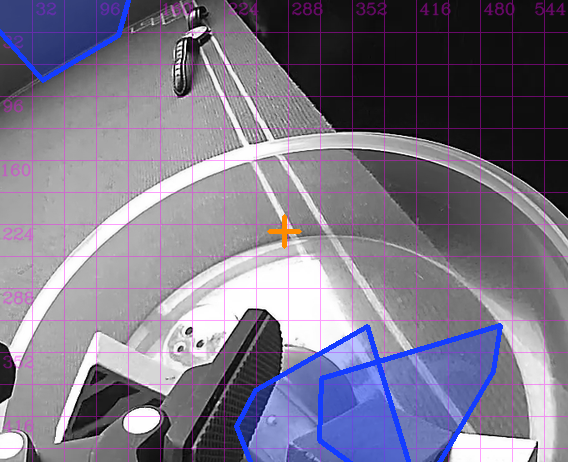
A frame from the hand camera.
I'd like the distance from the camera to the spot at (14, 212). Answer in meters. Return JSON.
{"answer_m": 0.351}
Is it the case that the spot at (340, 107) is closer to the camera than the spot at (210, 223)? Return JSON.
{"answer": false}
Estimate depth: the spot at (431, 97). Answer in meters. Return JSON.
{"answer_m": 0.511}
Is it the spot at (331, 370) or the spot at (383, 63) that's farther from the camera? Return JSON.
{"answer": "spot at (383, 63)"}
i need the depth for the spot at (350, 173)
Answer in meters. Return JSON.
{"answer_m": 0.217}
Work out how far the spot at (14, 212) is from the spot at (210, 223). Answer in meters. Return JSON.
{"answer_m": 0.208}
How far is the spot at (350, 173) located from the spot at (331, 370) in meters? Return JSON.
{"answer_m": 0.086}
